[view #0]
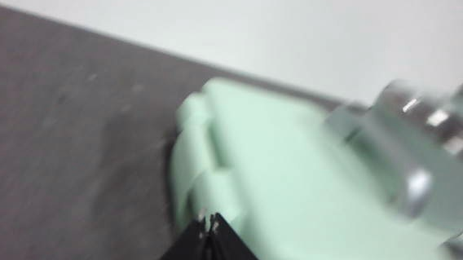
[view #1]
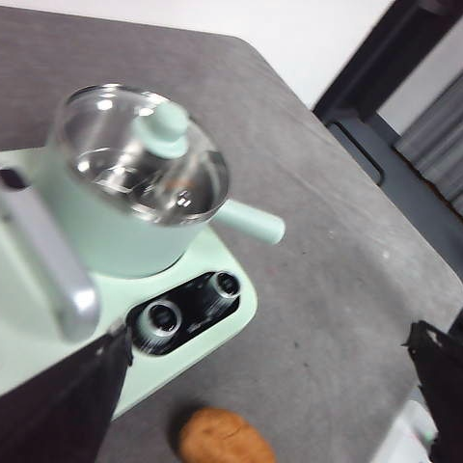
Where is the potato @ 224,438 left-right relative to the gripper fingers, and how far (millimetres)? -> Left 43 millimetres.
